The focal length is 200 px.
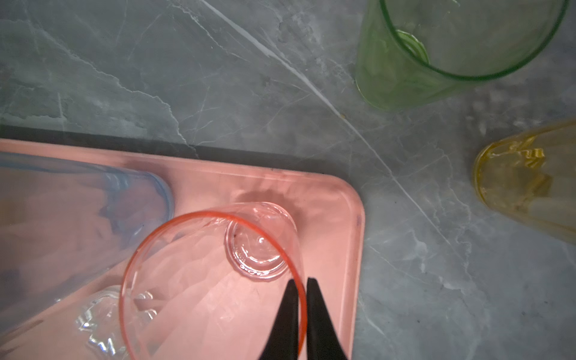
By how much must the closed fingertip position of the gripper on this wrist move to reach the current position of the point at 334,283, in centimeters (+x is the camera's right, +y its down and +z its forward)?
(3.0, 4.1, 8.4)

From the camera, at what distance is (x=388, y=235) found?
181mm

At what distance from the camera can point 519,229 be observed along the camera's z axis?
17.9 cm

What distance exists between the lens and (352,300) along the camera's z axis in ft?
0.561

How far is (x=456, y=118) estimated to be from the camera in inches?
7.01

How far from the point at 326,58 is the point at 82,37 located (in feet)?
0.721

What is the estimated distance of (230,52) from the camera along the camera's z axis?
180 mm

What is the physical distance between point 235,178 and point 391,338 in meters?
0.194

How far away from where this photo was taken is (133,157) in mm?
167

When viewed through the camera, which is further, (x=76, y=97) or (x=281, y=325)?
(x=76, y=97)

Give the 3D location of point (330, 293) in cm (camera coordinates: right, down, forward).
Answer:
(2.6, 9.9, 17.9)

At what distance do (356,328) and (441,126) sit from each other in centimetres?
18.6

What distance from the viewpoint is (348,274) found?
0.177 meters

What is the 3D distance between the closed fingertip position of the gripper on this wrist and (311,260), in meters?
0.088

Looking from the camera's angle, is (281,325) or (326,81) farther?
(326,81)

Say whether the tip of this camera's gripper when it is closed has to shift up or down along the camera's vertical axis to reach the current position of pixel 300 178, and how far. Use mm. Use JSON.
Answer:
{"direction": "up", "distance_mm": 47}

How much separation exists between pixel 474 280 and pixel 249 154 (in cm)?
22.8

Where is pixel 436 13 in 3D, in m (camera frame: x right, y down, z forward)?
(0.118, -0.131, 0.176)

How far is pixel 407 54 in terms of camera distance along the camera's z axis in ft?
0.290

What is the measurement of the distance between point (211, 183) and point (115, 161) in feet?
0.271

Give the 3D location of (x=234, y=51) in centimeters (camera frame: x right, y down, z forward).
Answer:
(-5.9, -10.2, 18.0)

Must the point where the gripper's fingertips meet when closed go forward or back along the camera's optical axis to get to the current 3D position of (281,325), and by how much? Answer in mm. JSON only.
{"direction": "back", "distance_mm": 28}

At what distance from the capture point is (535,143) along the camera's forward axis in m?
0.128

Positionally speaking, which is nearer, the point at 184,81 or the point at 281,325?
the point at 281,325

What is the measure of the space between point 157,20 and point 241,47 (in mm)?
79
